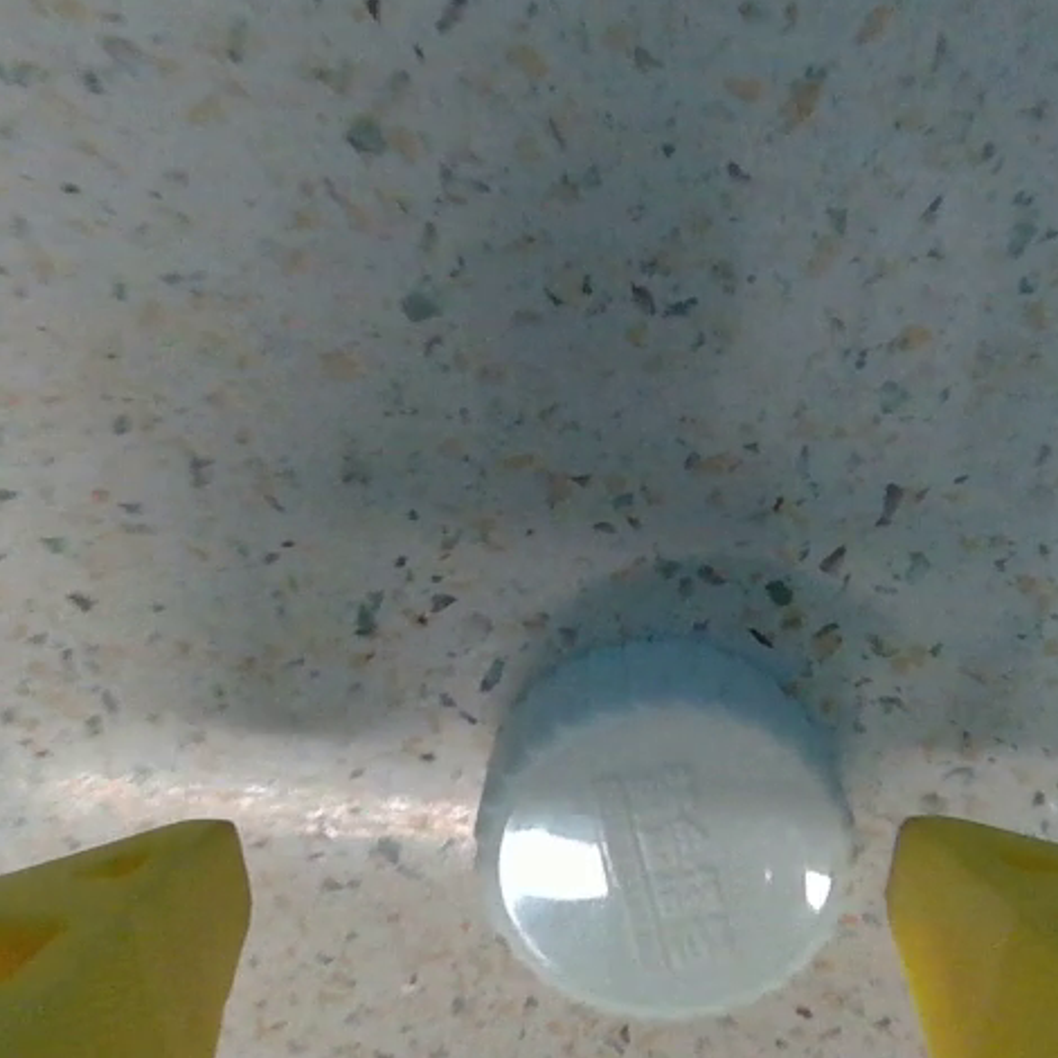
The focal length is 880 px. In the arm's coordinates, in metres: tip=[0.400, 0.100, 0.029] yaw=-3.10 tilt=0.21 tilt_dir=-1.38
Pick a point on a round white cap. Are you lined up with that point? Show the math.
Round white cap: pixel (662, 852)
Spot straight below the gripper: (565, 858)
Gap right in the picture ≈ 0.011 m
Gap up in the picture ≈ 0.001 m
Picture right, in the arm's axes = (cos(yaw), sin(yaw)) = (cos(-3.10), sin(-3.10)) = (-0.999, -0.042)
Picture up, in the arm's axes = (-sin(yaw), cos(yaw)) = (0.042, -0.999)
Move = gap right · picture right + gap up · picture up = 0.011 · (-0.999, -0.042) + 0.001 · (0.042, -0.999) = (-0.011, -0.001) m
Target = tip + move = (0.400, 0.100) + (-0.011, -0.001) = (0.389, 0.099) m
Length of the move = √((-0.011)² + (-0.001)²) = 0.011 m
Lined up (within 0.02 m)? 0.011 < 0.02, so yes
